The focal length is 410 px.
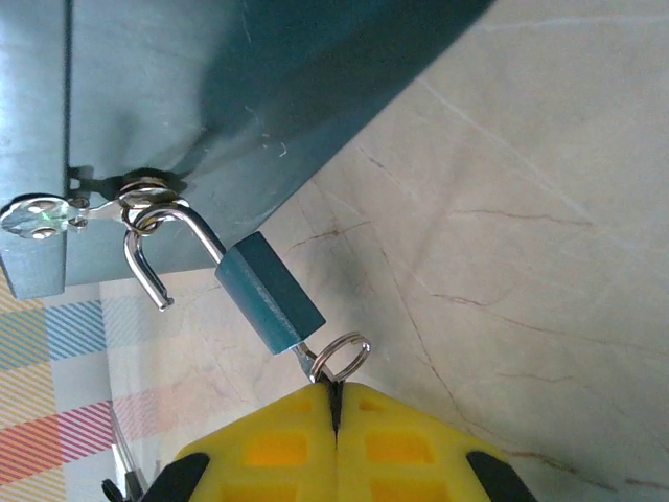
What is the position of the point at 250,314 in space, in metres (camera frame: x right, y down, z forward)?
(-0.018, 0.014, 0.091)

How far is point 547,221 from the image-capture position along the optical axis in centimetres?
6.4

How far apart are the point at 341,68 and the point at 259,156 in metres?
0.03

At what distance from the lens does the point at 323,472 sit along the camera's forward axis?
2.32 inches

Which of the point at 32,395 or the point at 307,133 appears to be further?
the point at 32,395

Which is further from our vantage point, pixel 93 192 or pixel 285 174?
pixel 285 174

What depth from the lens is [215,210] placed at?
0.391 ft

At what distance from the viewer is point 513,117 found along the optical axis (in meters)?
0.07

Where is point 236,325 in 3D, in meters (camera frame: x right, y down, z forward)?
(-0.040, 0.031, 0.175)

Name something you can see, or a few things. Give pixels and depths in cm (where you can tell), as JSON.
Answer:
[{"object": "table", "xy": [523, 209], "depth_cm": 6.7}, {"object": "small key ring", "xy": [344, 359]}, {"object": "padlock", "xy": [270, 298], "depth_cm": 8.8}]

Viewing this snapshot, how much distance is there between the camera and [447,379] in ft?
0.27

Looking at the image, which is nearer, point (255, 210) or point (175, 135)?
point (175, 135)

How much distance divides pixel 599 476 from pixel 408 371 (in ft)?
0.13

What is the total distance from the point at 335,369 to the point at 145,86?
0.08 meters

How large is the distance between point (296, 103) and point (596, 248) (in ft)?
0.19

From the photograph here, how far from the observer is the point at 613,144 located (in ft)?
0.18

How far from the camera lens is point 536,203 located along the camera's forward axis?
0.07 meters

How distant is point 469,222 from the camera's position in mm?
75
